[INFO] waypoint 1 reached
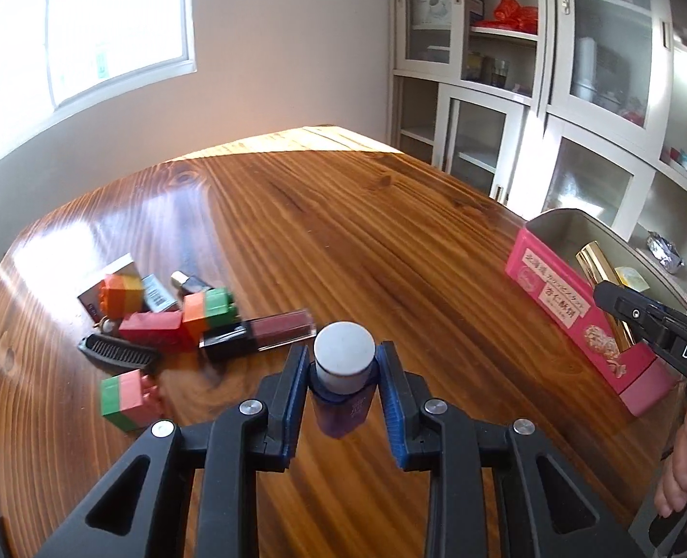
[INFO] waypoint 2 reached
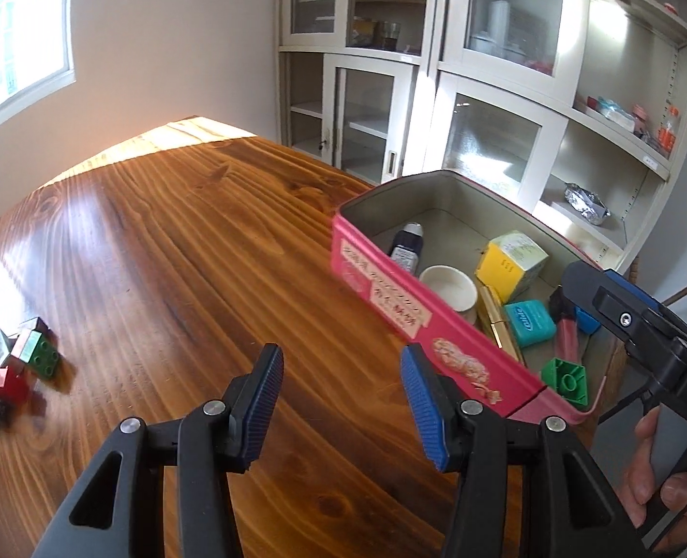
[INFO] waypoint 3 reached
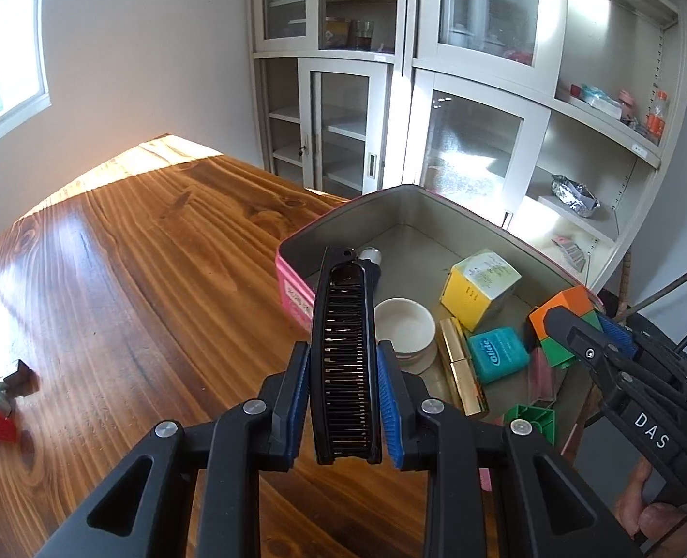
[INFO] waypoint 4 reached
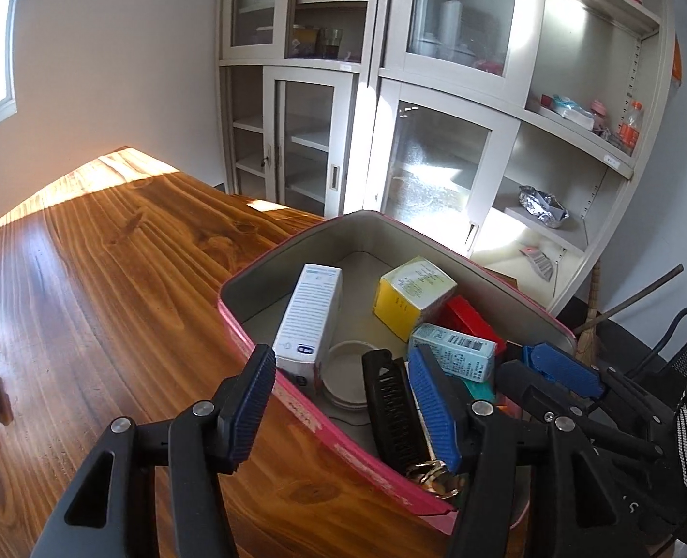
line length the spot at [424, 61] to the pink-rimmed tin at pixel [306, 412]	89.3cm
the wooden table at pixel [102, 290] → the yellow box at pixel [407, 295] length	31.3cm
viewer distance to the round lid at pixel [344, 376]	20.0cm
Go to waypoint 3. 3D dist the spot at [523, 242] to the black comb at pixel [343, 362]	22.3cm
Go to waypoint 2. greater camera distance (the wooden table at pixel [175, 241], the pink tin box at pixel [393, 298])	the wooden table
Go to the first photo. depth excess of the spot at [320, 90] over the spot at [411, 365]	97.3cm
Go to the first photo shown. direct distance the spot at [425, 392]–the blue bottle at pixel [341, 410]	3.7cm
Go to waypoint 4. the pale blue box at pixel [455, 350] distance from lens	20.2cm
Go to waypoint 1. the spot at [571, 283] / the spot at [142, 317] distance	38.2cm
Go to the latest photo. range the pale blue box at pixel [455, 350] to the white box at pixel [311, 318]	10.9cm
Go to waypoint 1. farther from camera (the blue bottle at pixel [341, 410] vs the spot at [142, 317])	the spot at [142, 317]
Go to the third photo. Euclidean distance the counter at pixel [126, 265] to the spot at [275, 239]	18.6cm
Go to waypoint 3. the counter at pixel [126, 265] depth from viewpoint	28.5cm
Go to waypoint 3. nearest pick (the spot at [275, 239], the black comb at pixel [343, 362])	the black comb at pixel [343, 362]
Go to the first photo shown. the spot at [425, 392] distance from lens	8.7cm
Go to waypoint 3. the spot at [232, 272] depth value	28.3cm
